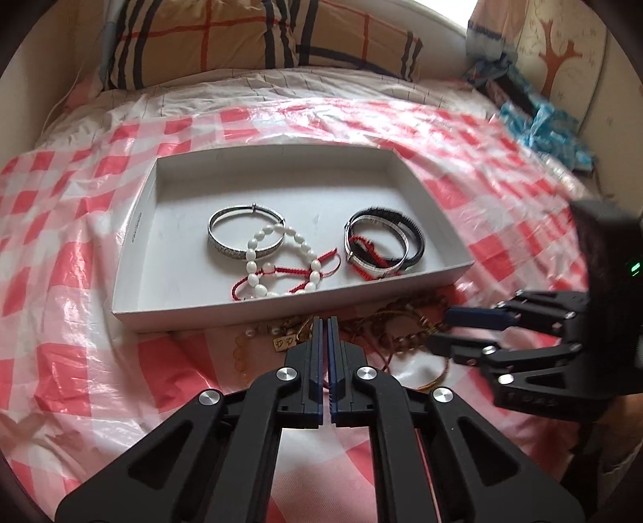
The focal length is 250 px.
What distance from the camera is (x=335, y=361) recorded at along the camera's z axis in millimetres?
88

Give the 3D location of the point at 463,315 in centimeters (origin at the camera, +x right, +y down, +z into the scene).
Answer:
(11.4, 4.3, 17.0)

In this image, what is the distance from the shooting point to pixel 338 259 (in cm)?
21.4

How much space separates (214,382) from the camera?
0.445 ft

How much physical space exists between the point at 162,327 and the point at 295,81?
689 mm

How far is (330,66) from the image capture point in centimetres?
67.8

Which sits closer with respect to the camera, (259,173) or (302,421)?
(302,421)

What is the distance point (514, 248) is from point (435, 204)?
133 millimetres

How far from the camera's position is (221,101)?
1.443 ft

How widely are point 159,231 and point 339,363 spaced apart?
20.6cm

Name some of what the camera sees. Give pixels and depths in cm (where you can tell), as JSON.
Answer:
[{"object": "plaid pillow", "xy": [256, 41]}, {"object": "white bead bracelet", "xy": [252, 258]}, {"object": "white box tray", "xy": [134, 237], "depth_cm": 16.4}, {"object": "red-and-white checked plastic sheet", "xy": [60, 282]}, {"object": "silver bangle", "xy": [219, 249]}]

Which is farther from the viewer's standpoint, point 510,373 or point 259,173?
point 259,173

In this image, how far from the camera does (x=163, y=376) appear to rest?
126mm

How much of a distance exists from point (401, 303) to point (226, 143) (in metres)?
0.31

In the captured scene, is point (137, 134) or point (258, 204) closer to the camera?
point (258, 204)

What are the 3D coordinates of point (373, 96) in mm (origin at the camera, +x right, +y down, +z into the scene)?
(149, -456, 564)

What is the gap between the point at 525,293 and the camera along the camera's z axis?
0.16 meters

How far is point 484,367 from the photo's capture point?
0.365 ft
